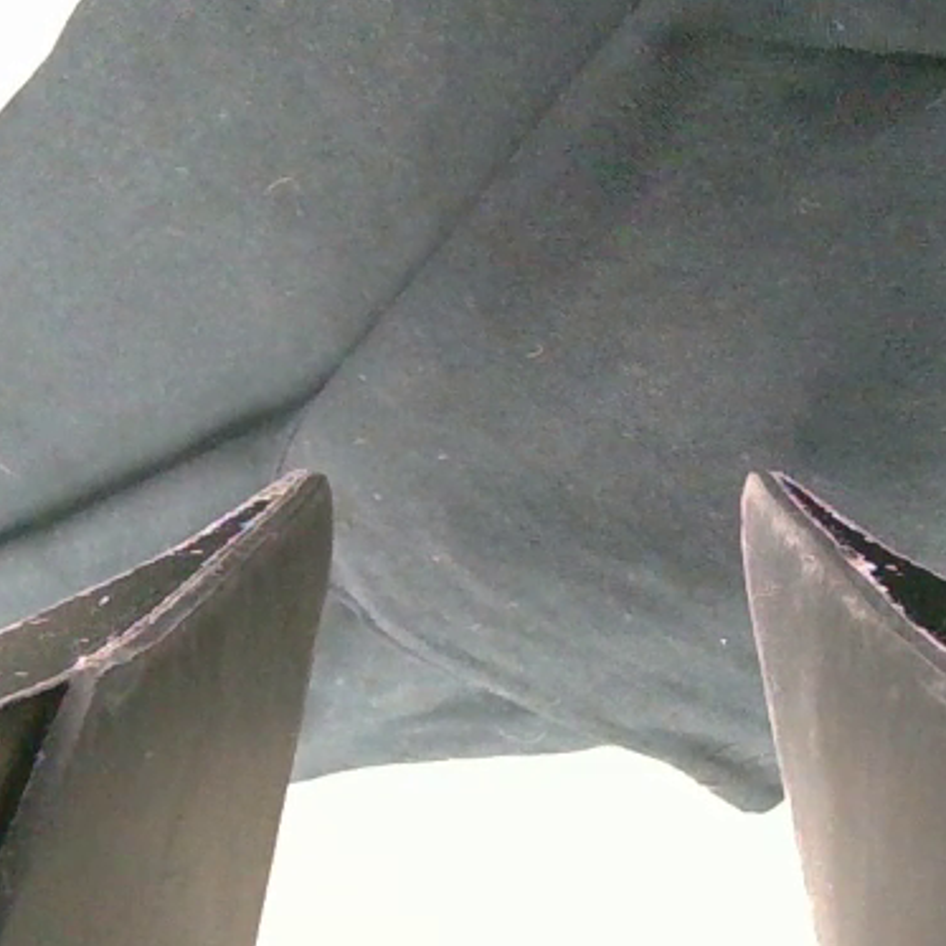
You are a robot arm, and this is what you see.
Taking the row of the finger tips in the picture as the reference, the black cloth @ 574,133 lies above it.
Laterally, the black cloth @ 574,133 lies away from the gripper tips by 0.6 cm to the right.
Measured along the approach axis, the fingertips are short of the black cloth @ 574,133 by 4.4 cm.
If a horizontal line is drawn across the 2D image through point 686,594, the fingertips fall above it.
